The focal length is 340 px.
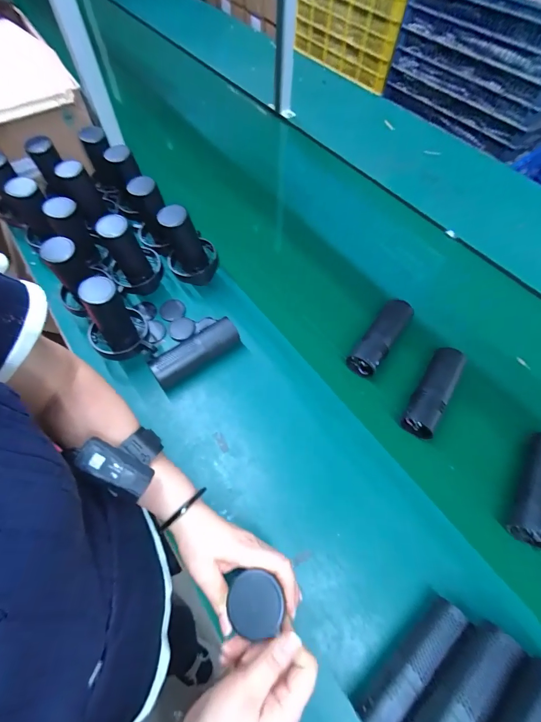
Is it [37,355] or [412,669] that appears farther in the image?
[412,669]

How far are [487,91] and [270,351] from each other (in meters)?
1.457

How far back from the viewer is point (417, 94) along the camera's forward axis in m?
1.441

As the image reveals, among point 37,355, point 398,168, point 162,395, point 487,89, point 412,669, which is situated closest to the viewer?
point 37,355

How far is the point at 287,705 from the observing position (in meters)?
0.277

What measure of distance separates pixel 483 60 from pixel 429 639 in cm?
176.5

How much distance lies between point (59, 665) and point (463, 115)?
6.094 ft

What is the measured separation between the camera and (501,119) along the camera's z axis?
128.9 cm

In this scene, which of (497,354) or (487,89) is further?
(487,89)

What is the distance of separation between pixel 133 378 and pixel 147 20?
1.708m

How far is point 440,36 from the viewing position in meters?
1.285

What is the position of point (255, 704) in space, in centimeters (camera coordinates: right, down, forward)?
(-1.3, 27.0, 27.1)

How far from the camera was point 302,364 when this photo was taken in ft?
2.088

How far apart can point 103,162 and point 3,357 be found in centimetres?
67.2

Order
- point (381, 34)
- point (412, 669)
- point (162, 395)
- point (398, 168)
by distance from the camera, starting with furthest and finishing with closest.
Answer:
1. point (381, 34)
2. point (398, 168)
3. point (162, 395)
4. point (412, 669)

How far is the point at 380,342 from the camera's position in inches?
23.64

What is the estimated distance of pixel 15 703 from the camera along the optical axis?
6.27 inches

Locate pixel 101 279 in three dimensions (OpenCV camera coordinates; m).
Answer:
(-0.262, -0.127, 0.506)

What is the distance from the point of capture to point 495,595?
462 mm

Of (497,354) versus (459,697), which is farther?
(497,354)

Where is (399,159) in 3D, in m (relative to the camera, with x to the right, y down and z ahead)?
(0.381, -0.605, 0.997)

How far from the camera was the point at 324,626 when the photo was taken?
44.4cm

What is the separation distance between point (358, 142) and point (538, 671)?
1159 mm
